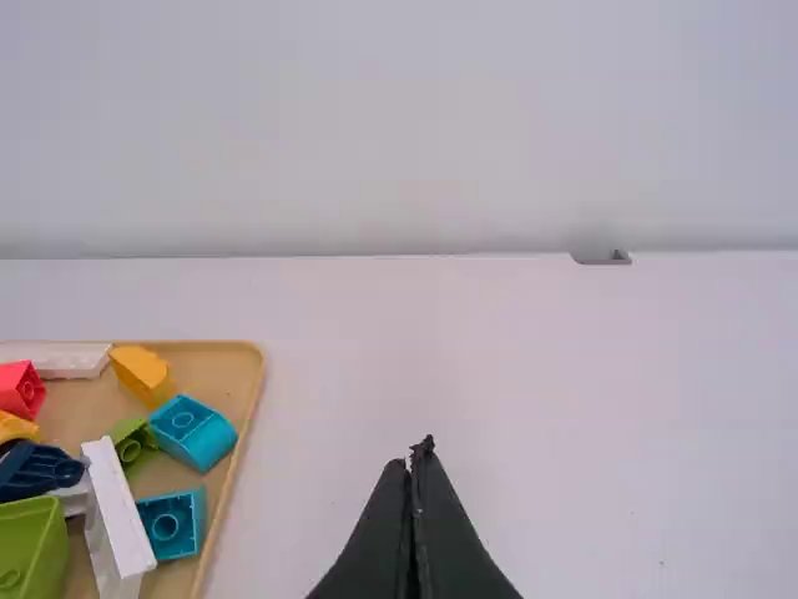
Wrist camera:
how long is the thing, the blue block at pixel (x=193, y=432)
Answer in m. Round it.
=> 0.06
How much distance separates the camera from the blue block at pixel (x=193, y=432)? Answer in m. Round it.
=> 0.31
Report the point-to-point distance between the yellow block at pixel (x=144, y=376) and the blue block at pixel (x=193, y=432). Answer in m. Round it.
=> 0.07
How far off is the yellow block at pixel (x=144, y=376) from whoever took this picture? Answer in m. Round it.
=> 0.34
